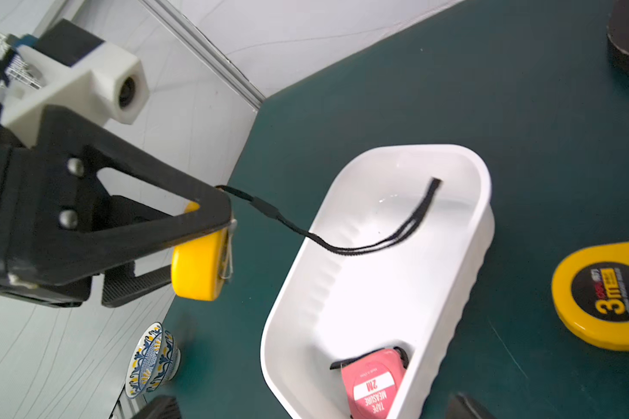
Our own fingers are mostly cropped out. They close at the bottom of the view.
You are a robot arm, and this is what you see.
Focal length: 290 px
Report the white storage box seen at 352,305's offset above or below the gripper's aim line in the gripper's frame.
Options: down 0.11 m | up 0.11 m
down 0.11 m

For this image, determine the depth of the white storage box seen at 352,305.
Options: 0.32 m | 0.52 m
0.32 m

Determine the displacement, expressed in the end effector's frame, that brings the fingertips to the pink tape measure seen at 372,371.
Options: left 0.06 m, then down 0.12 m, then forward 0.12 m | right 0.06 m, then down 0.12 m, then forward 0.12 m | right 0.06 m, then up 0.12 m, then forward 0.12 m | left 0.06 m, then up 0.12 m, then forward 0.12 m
right 0.06 m, then down 0.12 m, then forward 0.12 m

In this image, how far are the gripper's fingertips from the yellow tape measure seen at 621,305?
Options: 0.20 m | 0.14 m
0.20 m

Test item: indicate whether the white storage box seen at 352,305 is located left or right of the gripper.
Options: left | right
right

